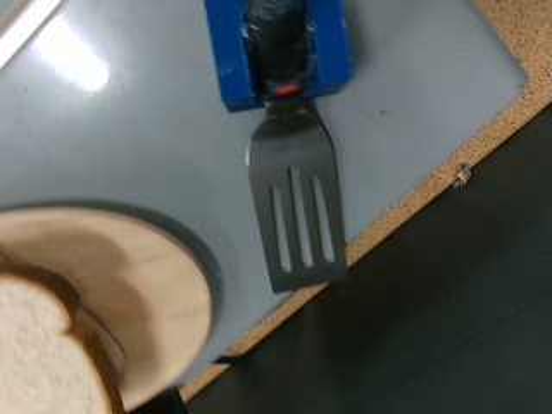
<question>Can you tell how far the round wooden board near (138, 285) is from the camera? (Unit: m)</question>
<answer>around 0.251 m</answer>
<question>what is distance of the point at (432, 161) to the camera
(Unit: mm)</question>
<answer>around 263 mm</answer>
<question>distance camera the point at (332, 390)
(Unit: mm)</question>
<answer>around 443 mm</answer>
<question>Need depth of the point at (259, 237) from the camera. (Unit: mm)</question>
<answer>around 268 mm</answer>
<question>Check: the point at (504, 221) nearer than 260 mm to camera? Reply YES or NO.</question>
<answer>NO</answer>
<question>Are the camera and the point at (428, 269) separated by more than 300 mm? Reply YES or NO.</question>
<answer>YES</answer>
